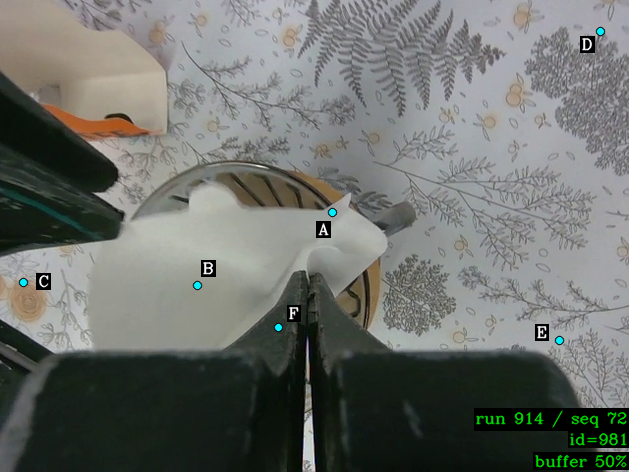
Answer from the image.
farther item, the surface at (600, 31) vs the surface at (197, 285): the surface at (600, 31)
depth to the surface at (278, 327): 92mm
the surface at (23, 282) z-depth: 354mm
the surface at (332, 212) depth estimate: 144mm
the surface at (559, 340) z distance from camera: 292mm
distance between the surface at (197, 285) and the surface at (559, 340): 279mm
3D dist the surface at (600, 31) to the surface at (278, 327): 338mm
